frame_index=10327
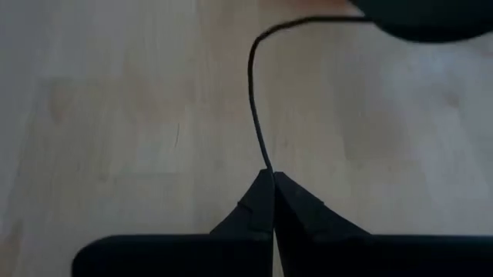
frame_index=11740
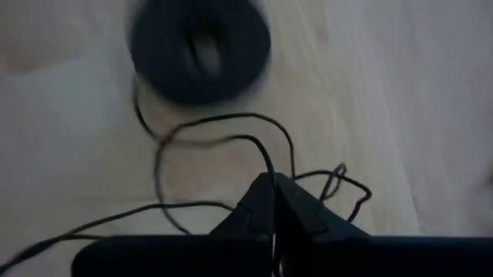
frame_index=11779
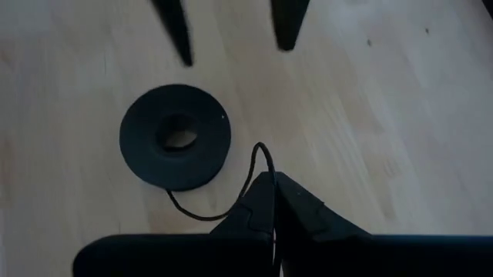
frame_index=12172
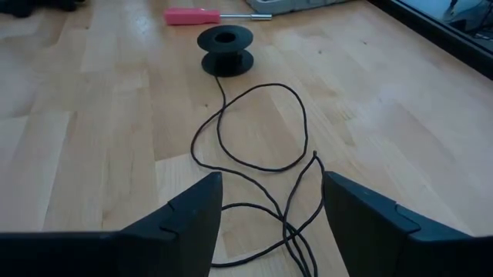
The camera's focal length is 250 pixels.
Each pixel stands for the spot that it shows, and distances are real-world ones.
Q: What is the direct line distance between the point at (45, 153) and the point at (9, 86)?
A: 14cm
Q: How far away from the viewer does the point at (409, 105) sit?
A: 26cm
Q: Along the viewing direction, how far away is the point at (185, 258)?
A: 6cm
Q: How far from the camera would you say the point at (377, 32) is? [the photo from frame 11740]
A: 18cm
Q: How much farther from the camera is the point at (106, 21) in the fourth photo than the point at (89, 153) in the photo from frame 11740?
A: 26cm
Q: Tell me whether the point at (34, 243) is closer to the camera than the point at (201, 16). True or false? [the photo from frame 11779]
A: true
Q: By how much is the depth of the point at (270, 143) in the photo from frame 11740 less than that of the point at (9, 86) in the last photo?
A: 13cm
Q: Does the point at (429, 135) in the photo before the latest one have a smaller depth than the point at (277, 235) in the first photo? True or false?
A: false
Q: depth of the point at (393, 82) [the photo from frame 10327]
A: 17cm
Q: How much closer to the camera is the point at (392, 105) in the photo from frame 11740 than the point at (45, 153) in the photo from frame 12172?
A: 3cm
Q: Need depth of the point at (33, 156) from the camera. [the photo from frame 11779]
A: 17cm
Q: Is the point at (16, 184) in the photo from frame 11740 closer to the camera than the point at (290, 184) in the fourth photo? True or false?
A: true
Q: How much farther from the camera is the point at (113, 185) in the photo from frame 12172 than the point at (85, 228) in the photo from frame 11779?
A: 4cm
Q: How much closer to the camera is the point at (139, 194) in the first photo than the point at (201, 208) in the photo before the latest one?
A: 5cm
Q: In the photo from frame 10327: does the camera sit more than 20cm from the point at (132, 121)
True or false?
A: false
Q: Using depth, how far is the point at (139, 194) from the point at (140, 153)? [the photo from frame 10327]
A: 2cm
